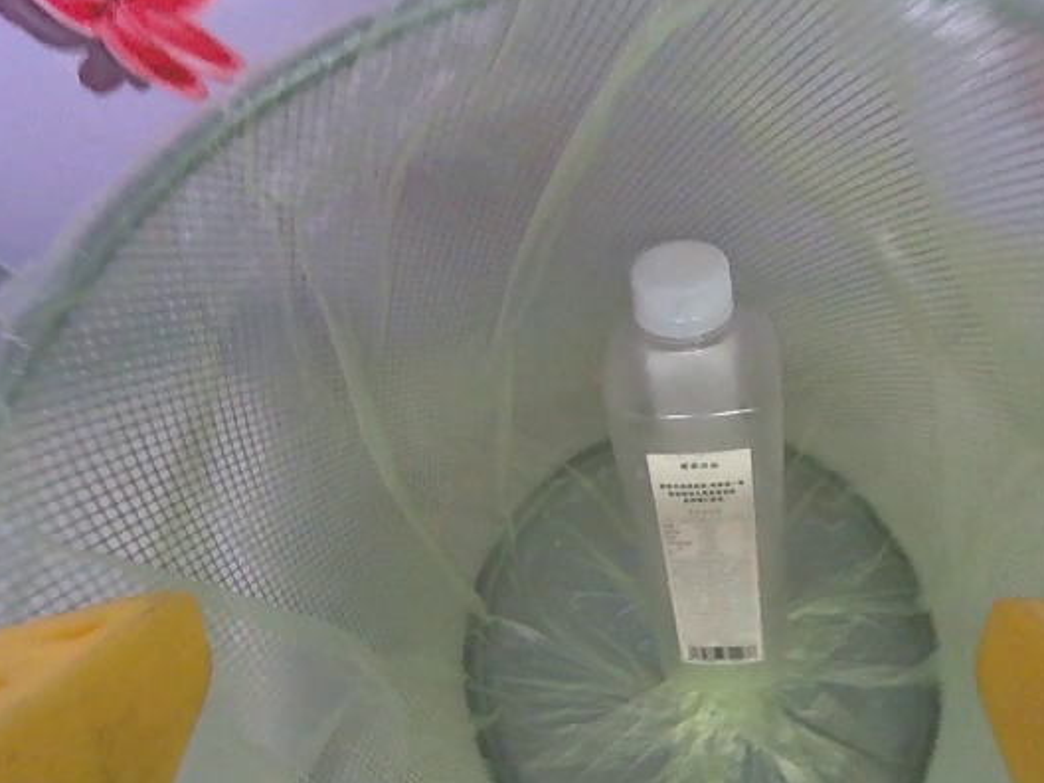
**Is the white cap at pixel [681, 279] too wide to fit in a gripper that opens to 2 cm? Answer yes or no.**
Yes

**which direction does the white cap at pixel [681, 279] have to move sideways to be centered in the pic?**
Left

